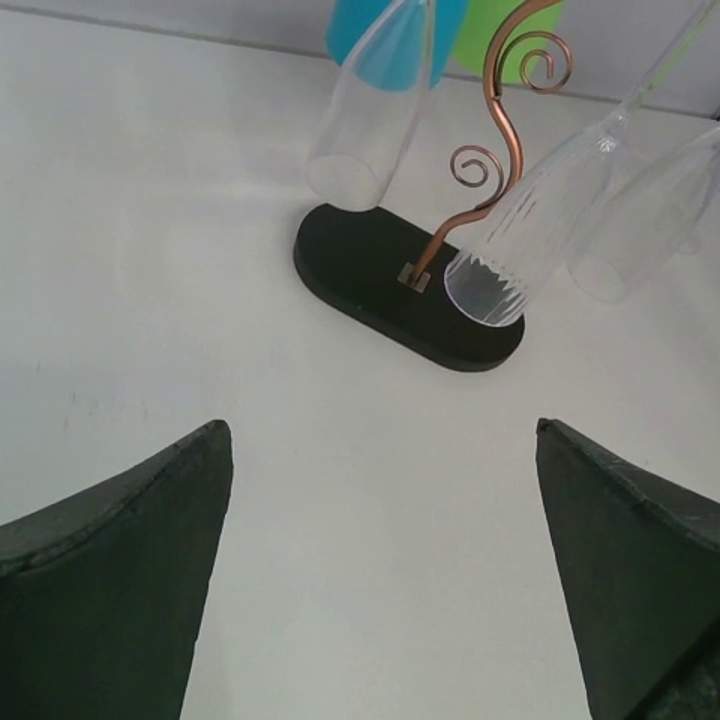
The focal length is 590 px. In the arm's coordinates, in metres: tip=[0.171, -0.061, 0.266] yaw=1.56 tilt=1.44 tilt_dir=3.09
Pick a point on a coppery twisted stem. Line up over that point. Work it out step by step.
Coppery twisted stem: at (501, 48)
Going straight down, the gripper lands at: (262, 603)
Offset right in the picture ≈ 0.085 m
Offset up in the picture ≈ 0.283 m
Picture right, in the arm's axes = (cos(yaw), sin(yaw)) = (cos(1.56), sin(1.56)) = (0.011, 1.000)
Picture up, in the arm's axes = (-sin(yaw), cos(yaw)) = (-1.000, 0.011)
Move = offset right × picture right + offset up × picture up = 0.085 × (0.011, 1.000) + 0.283 × (-1.000, 0.011) = (-0.282, 0.088) m
Target = tip + move = (0.171, -0.061) + (-0.282, 0.088) = (-0.111, 0.027) m
Length of the move = √((-0.282)² + 0.088²) = 0.295 m
Lined up to begin with (within 0.02 m)? 0.295 ≥ 0.02, so no
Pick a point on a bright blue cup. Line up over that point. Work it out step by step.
Bright blue cup: at (345, 26)
Going straight down, the gripper lands at: (262, 603)
Offset right in the picture ≈ -0.006 m (as if seen from straight overhead; perspective puts the point's pixel right of the landing spot)
Offset up in the picture ≈ 0.304 m
Picture right, in the arm's axes = (cos(yaw), sin(yaw)) = (cos(1.56), sin(1.56)) = (0.011, 1.000)
Picture up, in the arm's axes = (-sin(yaw), cos(yaw)) = (-1.000, 0.011)
Move = offset right × picture right + offset up × picture up = -0.006 × (0.011, 1.000) + 0.304 × (-1.000, 0.011) = (-0.304, -0.003) m
Target = tip + move = (0.171, -0.061) + (-0.304, -0.003) = (-0.133, -0.064) m
Length of the move = √((-0.304)² + (-0.003)²) = 0.304 m
Lined up to begin with (within 0.02 m)? 0.304 ≥ 0.02, so no
